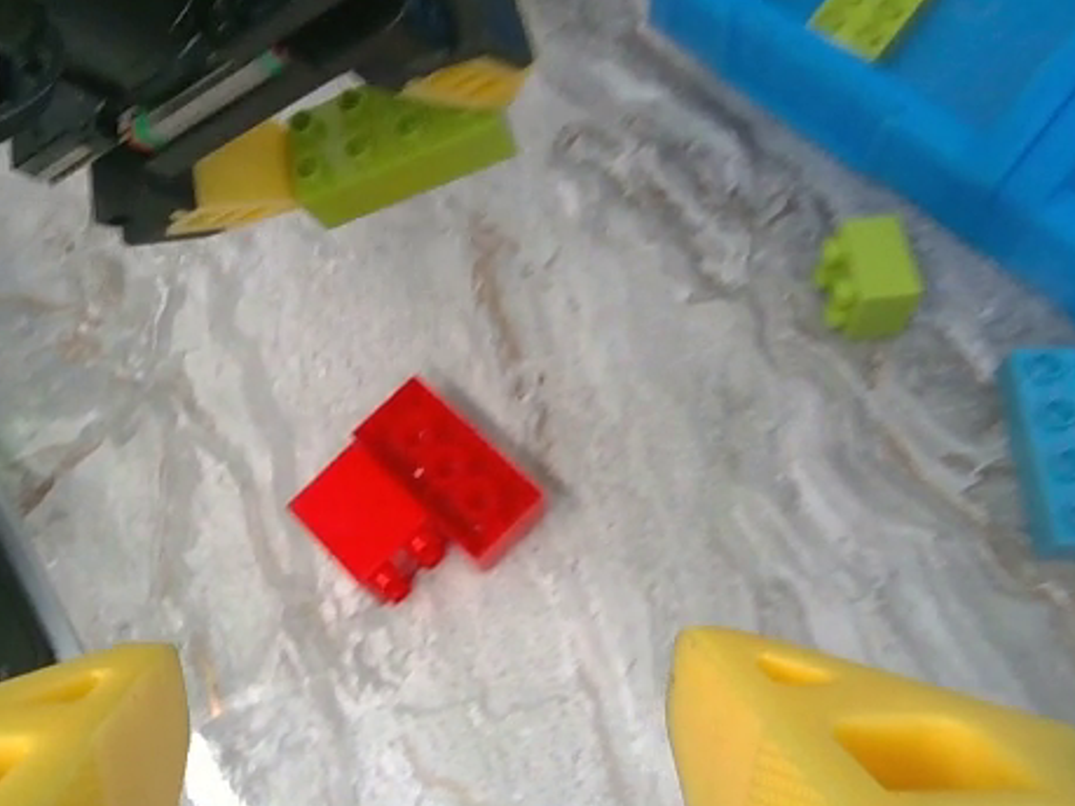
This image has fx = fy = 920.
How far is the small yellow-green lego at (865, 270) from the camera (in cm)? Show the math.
Physical size ~ 4.3 cm
Opposite edges: (853, 218), (882, 339)
Size in the image = sqrt((882 - 853)**2 + (339 - 218)**2) = 124 px
Depth = focal length * physical size / size in the image = 920 * 4.3 / 124 = 31.9 cm
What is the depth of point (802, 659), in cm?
8.1
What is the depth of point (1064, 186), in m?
0.268
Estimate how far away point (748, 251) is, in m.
0.348
